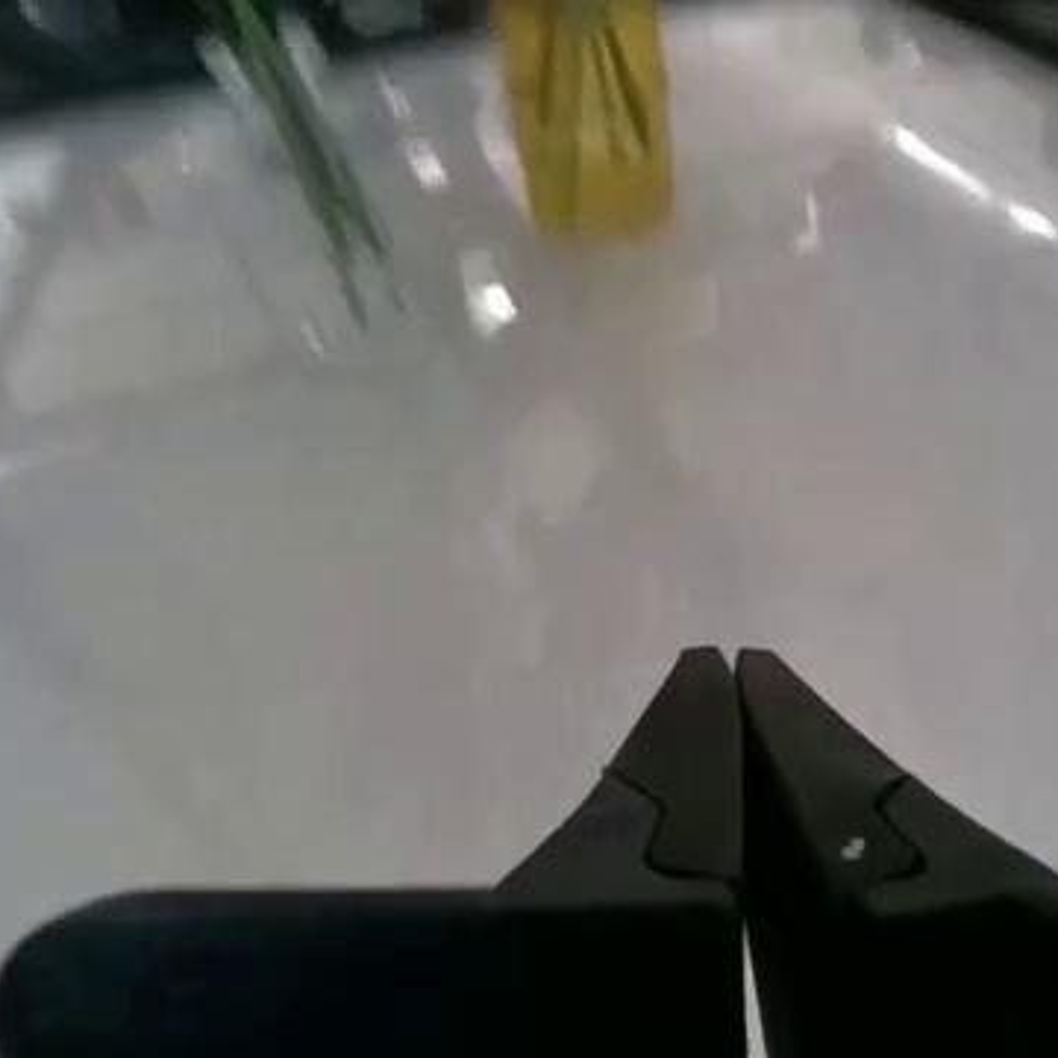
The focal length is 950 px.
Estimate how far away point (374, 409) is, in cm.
29.9
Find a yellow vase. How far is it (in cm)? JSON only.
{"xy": [586, 77], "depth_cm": 36.6}
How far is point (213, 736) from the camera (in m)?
0.207
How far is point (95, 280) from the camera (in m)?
0.387
